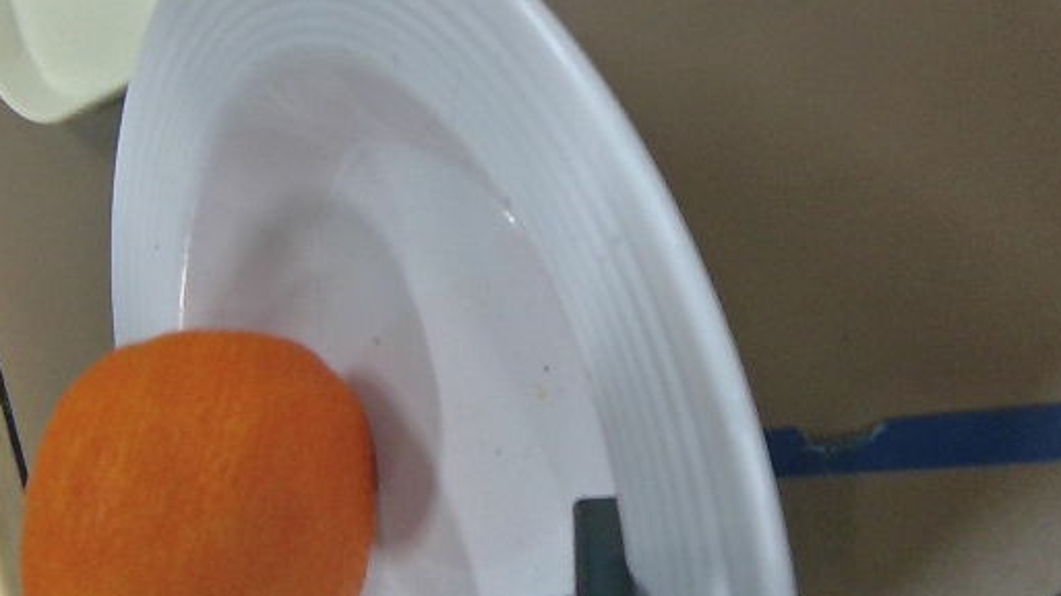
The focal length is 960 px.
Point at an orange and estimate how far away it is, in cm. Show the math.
Pixel: (197, 534)
Edges: (25, 502), (373, 502)
Size in pixels = 373 - 25 = 348 px
Physical size ≈ 6.7 cm
Depth = focal length · physical size / size in pixels = 960 · 6.7 / 348 = 18.5 cm
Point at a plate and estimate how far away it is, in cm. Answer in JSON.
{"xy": [381, 166], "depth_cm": 19.1}
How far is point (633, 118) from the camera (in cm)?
19.2
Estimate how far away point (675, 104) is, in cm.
18.6
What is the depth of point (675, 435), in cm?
11.7
